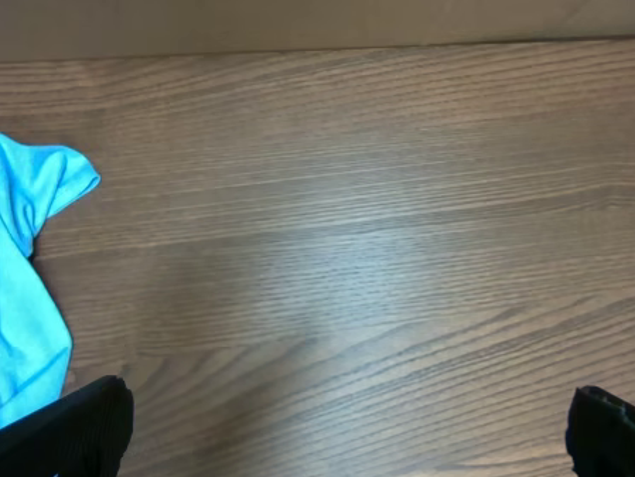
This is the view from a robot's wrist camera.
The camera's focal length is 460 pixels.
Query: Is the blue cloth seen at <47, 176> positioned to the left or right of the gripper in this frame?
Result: Left for the blue cloth seen at <47, 176>.
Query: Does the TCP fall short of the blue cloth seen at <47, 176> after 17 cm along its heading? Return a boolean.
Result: True
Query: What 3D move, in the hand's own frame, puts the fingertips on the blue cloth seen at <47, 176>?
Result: It's 23.9 cm left, 4.0 cm down and 27.0 cm forward.
